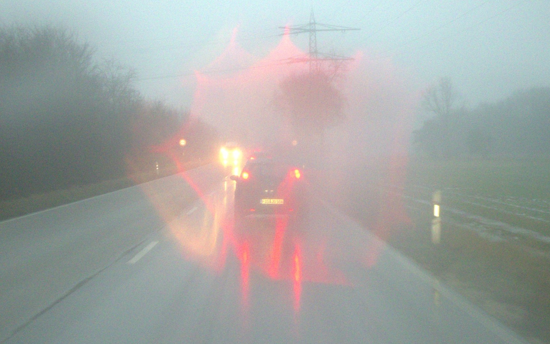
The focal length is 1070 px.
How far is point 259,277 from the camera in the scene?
22.7 m

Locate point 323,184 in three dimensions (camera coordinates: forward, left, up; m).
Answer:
(22.72, -1.03, -0.27)

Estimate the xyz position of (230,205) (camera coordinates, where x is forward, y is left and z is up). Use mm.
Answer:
(22600, 942, -711)

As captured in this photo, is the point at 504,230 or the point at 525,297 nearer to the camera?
the point at 525,297

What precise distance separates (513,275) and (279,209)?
10085 mm

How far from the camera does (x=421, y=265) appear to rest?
17.3 metres

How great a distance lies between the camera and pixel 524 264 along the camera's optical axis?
1399 cm

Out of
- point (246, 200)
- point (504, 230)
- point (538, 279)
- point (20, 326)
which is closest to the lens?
point (20, 326)

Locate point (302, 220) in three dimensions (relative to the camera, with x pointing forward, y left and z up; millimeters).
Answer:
(22634, -575, -1028)

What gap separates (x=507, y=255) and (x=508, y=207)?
256 centimetres

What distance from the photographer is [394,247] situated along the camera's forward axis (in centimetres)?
1764

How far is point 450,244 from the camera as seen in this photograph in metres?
17.3

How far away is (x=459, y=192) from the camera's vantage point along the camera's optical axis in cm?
1723

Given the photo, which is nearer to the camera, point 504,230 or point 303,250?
point 504,230

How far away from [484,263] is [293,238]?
857 centimetres

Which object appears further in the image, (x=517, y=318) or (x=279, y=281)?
(x=279, y=281)

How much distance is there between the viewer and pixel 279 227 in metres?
22.6

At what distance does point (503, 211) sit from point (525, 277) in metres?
4.43

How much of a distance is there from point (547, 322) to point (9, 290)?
6.16 meters

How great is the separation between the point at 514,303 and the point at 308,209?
11.8 m

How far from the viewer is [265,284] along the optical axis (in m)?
22.6

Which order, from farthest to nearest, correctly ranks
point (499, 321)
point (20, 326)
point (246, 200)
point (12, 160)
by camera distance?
point (12, 160) → point (246, 200) → point (499, 321) → point (20, 326)

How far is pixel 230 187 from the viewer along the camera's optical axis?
74.0 ft
